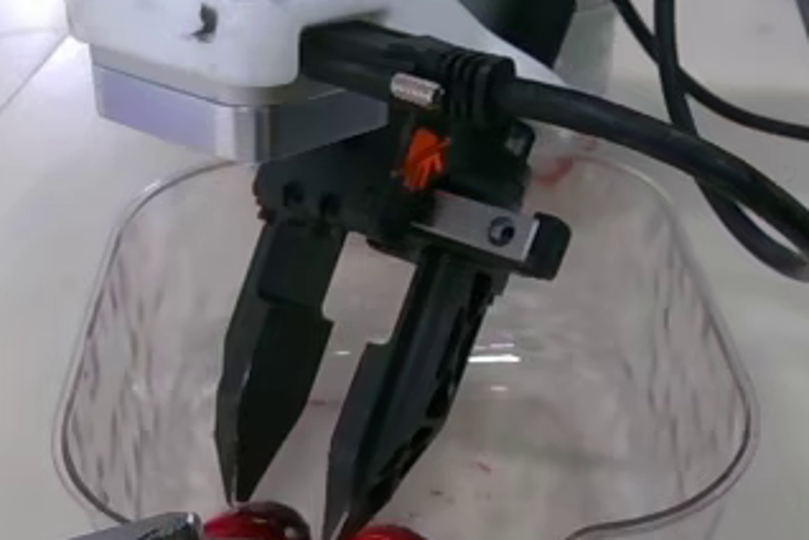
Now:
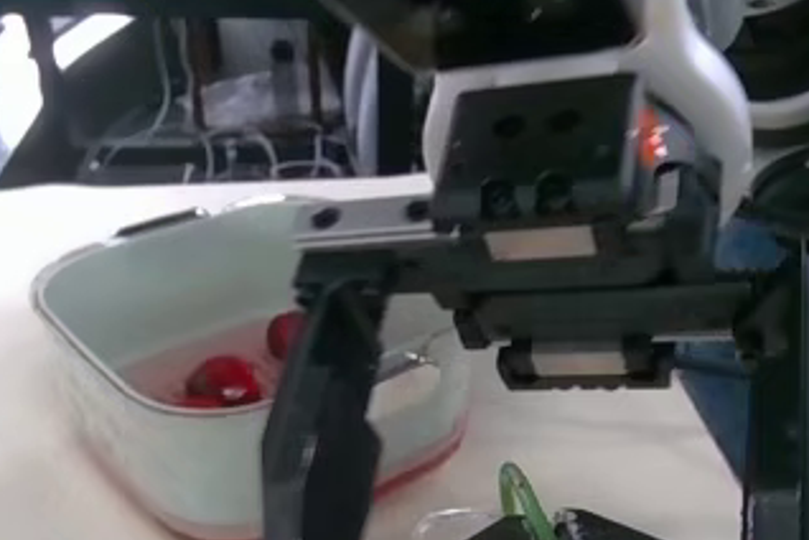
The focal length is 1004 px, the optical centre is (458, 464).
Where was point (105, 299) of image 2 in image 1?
out of view
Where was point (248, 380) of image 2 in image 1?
hidden
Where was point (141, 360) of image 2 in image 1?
hidden
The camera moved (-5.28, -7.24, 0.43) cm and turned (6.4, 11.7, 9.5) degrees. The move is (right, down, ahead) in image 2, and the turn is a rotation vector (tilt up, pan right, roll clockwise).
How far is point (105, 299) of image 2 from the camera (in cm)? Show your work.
In image 1: out of view, so can't triangulate
Depth by eye ≈ 43.6 cm
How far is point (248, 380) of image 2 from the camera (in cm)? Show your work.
In image 1: hidden, so can't triangulate
Depth by eye ≈ 43.4 cm
